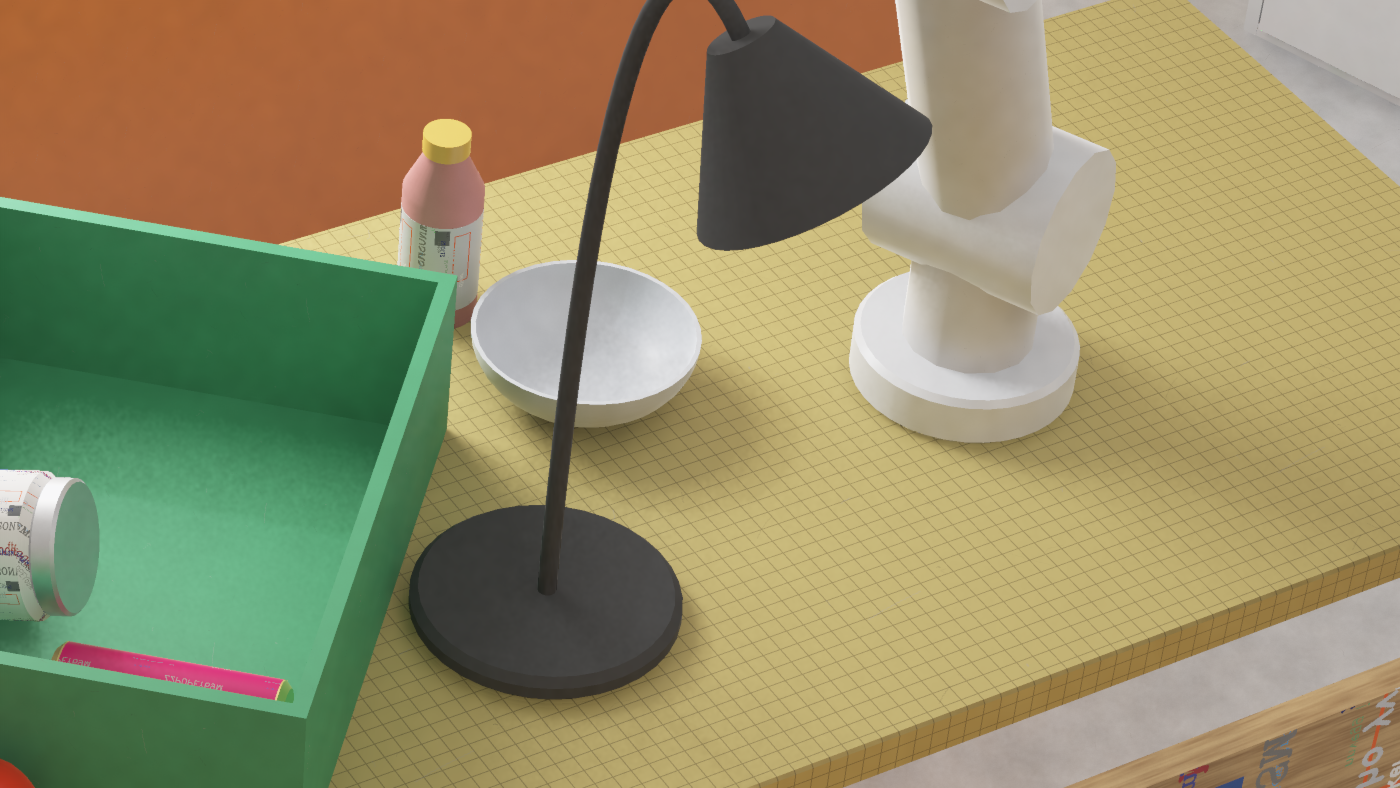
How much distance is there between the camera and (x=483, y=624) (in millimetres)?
2708

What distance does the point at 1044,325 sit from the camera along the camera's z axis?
2947 mm

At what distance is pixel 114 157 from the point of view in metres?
3.24

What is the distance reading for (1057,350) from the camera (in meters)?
2.93

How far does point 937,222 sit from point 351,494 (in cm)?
39.2

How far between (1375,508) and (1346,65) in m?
1.80

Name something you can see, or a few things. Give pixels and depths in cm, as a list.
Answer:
- bottle [444, 212]: 288.6 cm
- bowl [619, 349]: 293.7 cm

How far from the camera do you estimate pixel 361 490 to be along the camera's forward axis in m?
2.81

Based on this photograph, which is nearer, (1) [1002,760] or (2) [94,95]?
(2) [94,95]

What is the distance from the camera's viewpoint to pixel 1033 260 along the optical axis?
2.81 metres

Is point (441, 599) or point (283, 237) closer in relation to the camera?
point (441, 599)

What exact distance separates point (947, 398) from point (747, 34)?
0.50 metres

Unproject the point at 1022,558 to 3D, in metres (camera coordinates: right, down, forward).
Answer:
(0.196, 0.100, 2.824)

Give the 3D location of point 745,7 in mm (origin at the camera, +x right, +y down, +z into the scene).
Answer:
(34, -291, 3498)

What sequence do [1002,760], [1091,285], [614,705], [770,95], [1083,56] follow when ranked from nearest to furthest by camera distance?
1. [770,95]
2. [614,705]
3. [1091,285]
4. [1083,56]
5. [1002,760]

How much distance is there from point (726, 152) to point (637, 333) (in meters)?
0.51

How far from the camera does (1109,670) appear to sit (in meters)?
2.77

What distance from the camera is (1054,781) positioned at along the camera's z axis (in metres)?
3.82
